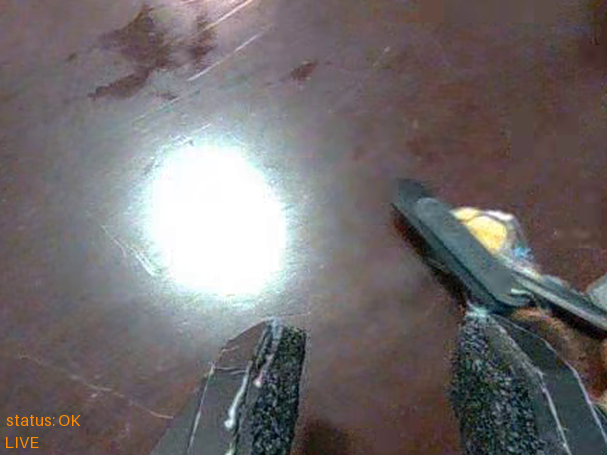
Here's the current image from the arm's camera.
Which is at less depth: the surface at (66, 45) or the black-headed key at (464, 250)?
The black-headed key at (464, 250) is the nearer one.
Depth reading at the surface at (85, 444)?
Roughly 13.2 cm from the viewpoint.
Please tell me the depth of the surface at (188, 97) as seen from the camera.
About 17.5 cm from the camera.
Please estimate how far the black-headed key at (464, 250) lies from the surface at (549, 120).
About 5.4 cm, straight-line.
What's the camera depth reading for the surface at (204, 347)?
I'd say 14.1 cm.
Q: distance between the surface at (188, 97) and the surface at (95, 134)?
About 2.9 cm apart.
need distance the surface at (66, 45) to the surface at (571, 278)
Approximately 16.3 cm.
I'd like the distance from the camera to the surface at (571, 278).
About 14.1 cm from the camera.
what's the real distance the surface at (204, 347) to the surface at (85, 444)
The distance is about 3.6 cm.
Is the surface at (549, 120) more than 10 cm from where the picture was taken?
yes
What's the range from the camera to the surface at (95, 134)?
17.1 cm or so.
